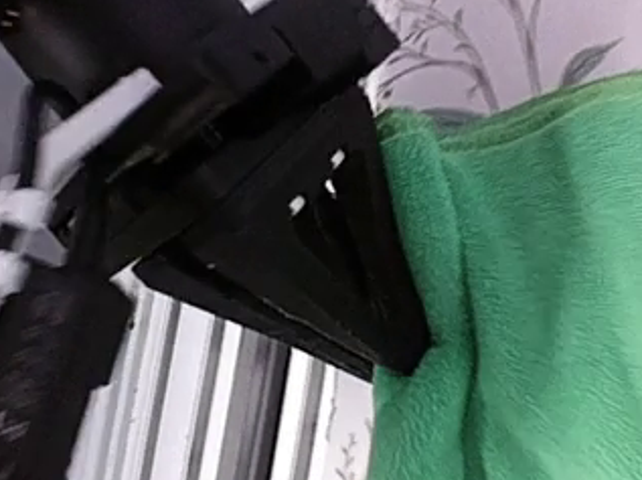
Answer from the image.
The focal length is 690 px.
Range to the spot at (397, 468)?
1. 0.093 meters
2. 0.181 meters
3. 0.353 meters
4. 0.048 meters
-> 2.
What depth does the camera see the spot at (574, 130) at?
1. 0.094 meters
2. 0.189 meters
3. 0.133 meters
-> 2.
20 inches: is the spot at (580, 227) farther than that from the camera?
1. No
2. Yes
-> 1.
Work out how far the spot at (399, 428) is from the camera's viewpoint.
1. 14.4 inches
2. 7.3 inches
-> 2.
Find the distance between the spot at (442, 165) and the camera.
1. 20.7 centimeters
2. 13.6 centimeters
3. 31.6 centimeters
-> 1.
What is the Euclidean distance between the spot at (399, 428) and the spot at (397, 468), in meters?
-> 0.011 meters
